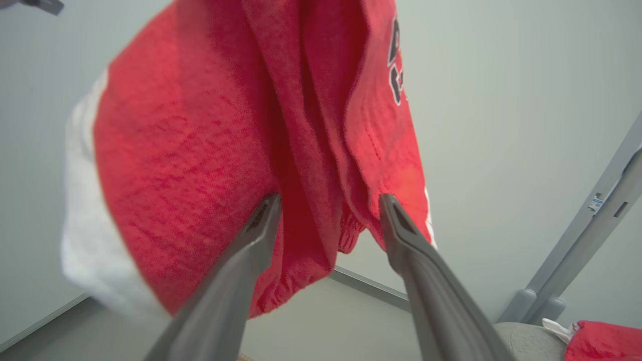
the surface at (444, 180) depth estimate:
568 millimetres
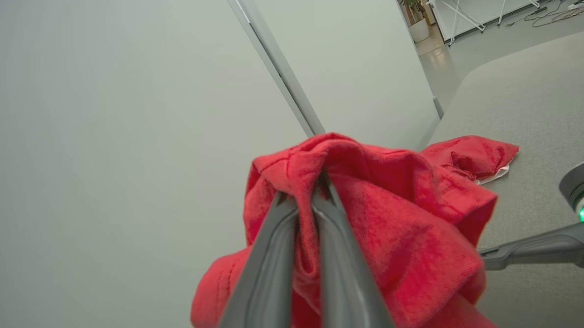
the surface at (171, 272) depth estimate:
484 millimetres
